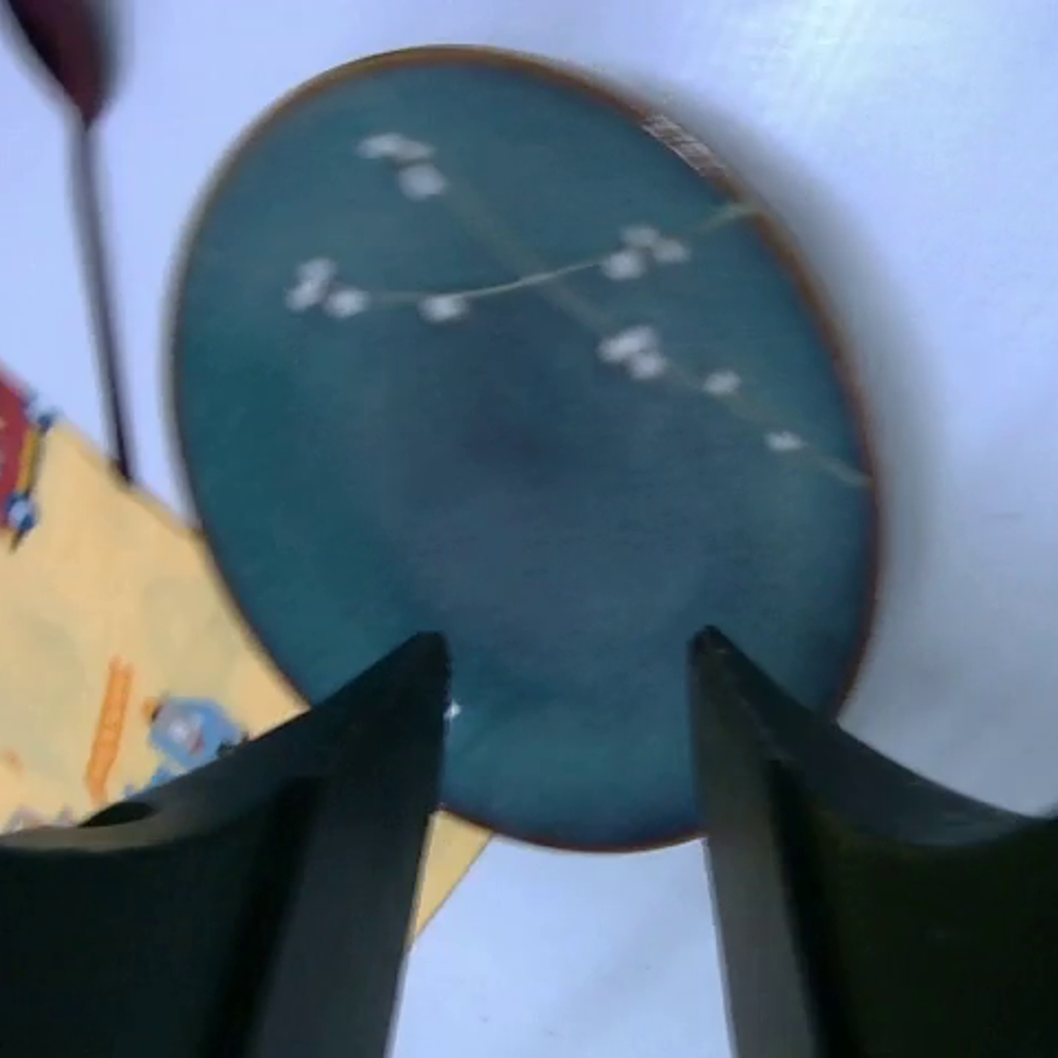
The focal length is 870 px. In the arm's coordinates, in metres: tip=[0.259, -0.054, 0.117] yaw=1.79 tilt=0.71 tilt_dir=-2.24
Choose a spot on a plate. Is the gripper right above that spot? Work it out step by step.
Plate: pixel (527, 419)
Where the gripper would land: (731, 517)
Error right in the image ≈ -0.059 m
Error up in the image ≈ 0.019 m
Image right, in the arm's axes = (cos(yaw), sin(yaw)) = (cos(1.79), sin(1.79)) = (-0.217, 0.976)
Image up, in the arm's axes = (-sin(yaw), cos(yaw)) = (-0.976, -0.217)
Move = error right × image right + error up × image up = -0.059 × (-0.217, 0.976) + 0.019 × (-0.976, -0.217) = (-0.006, -0.062) m
New position = tip + move = (0.259, -0.054) + (-0.006, -0.062) = (0.253, -0.116) m
Distance to move = √((-0.006)² + (-0.062)²) = 0.062 m
Lined up (within 0.02 m)? 0.062 ≥ 0.02, so no
